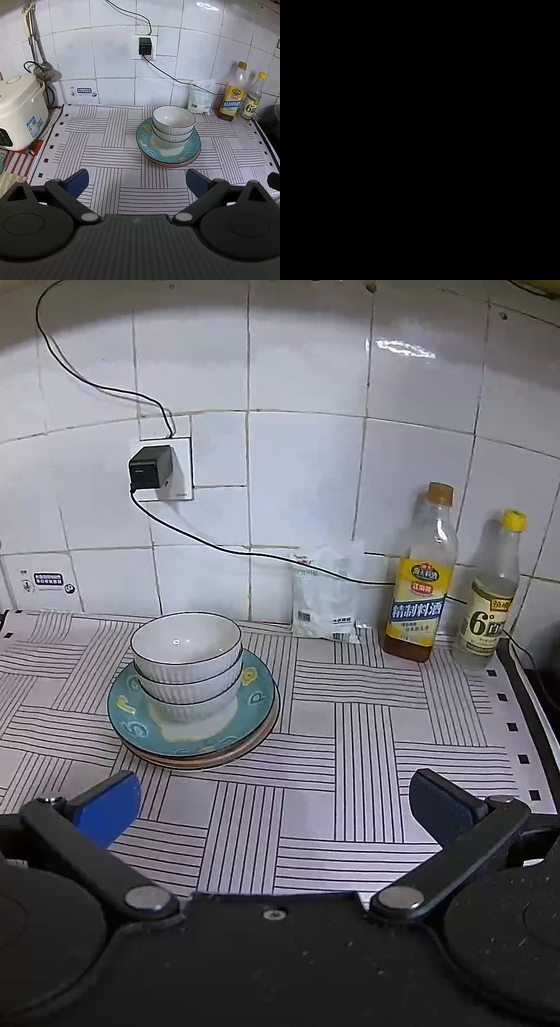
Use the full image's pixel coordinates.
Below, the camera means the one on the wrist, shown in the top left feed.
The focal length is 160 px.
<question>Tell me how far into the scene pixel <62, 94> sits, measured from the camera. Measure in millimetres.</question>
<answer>about 599 millimetres</answer>
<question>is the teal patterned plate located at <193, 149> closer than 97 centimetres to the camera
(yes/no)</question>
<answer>yes</answer>
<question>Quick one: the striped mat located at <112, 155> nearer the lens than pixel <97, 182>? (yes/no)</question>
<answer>no</answer>
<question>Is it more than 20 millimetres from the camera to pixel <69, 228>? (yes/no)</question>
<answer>yes</answer>
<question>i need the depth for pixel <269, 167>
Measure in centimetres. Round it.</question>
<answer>about 47 centimetres</answer>
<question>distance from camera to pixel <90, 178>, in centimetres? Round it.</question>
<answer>about 41 centimetres</answer>
